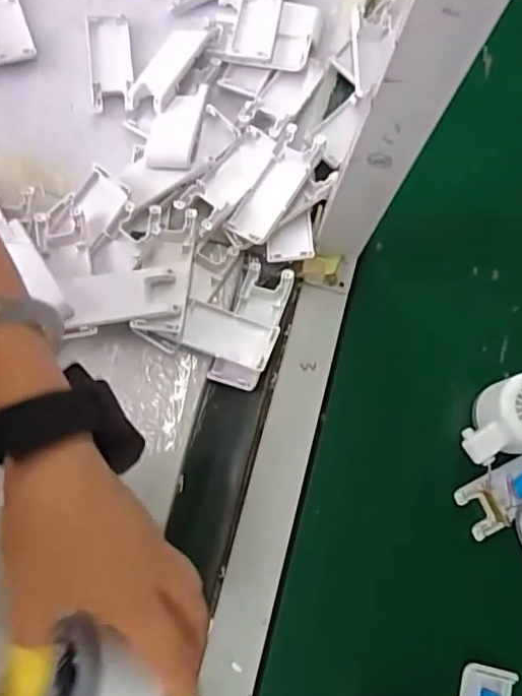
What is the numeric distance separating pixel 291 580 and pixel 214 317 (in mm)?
280

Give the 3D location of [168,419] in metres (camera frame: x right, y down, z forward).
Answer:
(-0.073, 0.056, 0.461)

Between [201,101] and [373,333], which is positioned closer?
[201,101]

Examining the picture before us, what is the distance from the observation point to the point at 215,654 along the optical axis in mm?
426

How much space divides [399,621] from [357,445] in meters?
0.163

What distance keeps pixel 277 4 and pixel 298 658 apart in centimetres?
60.0

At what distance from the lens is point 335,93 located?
1.825 ft

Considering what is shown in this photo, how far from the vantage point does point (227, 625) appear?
430mm

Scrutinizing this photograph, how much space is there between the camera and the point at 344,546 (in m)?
0.579

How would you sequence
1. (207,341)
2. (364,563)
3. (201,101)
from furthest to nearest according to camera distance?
1. (364,563)
2. (201,101)
3. (207,341)

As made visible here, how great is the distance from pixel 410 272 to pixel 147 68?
298 millimetres

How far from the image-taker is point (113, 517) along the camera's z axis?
0.283 m

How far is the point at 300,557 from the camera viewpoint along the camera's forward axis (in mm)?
582

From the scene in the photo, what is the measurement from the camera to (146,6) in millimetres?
552

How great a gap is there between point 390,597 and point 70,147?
506 millimetres

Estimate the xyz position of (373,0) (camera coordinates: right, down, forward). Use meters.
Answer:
(0.108, -0.336, 0.568)

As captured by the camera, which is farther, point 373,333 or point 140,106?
point 373,333

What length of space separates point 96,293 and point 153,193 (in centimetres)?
9.8

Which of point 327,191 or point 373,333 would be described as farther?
point 373,333

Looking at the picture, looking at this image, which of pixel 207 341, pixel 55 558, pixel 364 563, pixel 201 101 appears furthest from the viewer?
pixel 364 563

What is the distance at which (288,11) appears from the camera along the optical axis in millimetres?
548

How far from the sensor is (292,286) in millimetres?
488

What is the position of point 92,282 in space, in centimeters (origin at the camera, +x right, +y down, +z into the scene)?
(-13.0, -5.0, 45.2)
